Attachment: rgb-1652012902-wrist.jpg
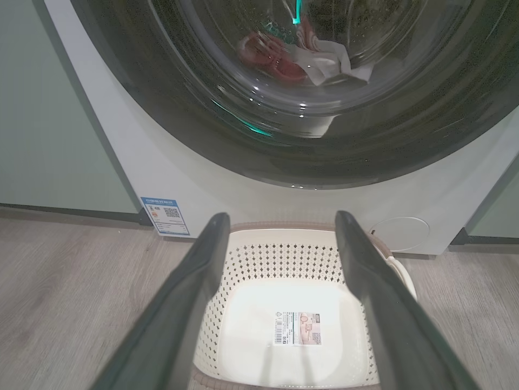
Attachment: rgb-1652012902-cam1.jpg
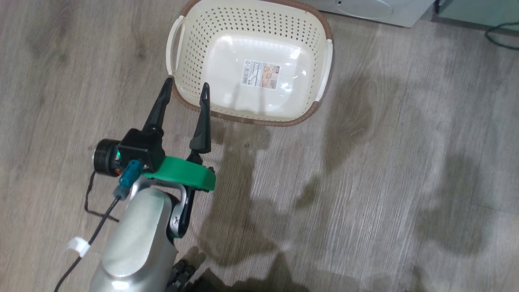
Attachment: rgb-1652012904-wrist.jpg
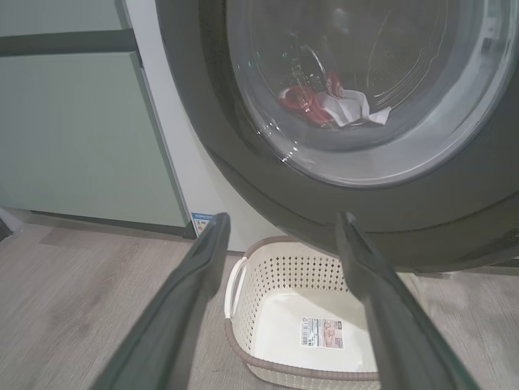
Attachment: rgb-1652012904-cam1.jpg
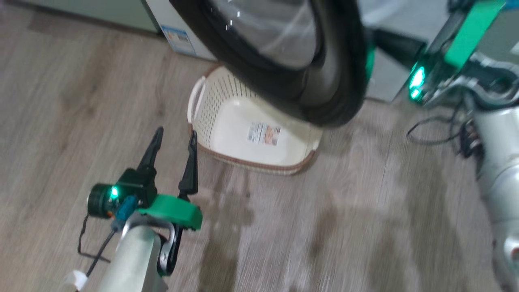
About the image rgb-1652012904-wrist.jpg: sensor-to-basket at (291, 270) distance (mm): 572
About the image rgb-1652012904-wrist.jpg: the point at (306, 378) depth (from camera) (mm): 339
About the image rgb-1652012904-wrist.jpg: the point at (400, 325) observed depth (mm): 57
